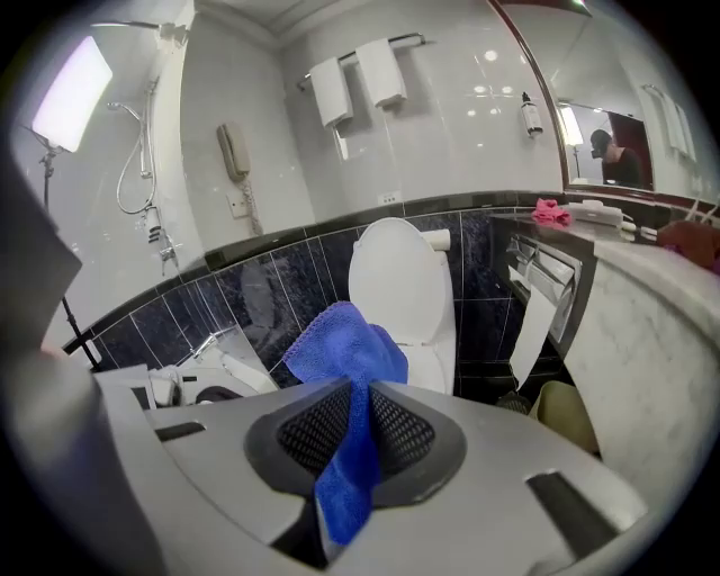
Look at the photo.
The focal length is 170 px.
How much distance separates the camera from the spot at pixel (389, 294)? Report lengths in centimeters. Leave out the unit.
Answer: 60.6
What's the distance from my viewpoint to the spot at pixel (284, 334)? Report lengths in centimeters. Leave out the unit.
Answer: 65.3
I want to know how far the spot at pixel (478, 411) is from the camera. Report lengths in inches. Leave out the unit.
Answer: 2.3
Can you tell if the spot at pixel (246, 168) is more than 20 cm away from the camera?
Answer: yes
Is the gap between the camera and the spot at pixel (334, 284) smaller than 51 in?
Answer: yes
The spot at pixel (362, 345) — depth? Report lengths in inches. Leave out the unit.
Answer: 4.4
